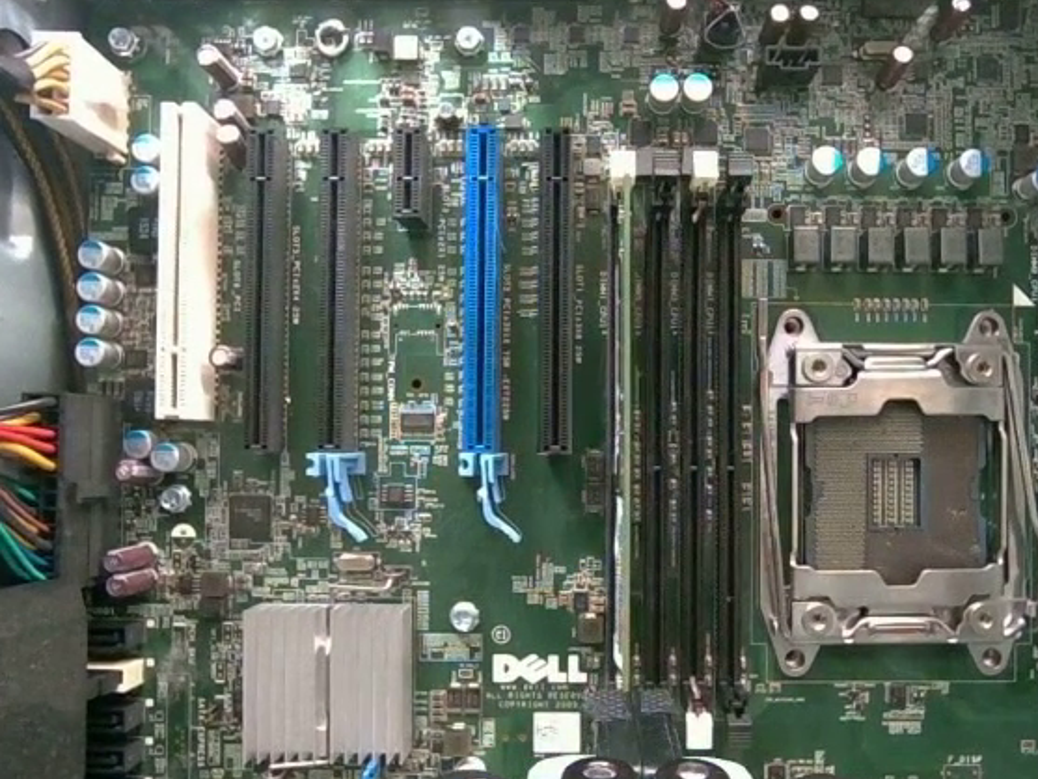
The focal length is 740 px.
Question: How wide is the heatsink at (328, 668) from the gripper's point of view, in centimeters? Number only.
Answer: 4.5

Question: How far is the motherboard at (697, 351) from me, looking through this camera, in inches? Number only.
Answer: 8.2

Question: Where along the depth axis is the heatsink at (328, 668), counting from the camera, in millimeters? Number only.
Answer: 200

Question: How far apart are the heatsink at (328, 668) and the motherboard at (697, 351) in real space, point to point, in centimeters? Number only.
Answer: 13.5

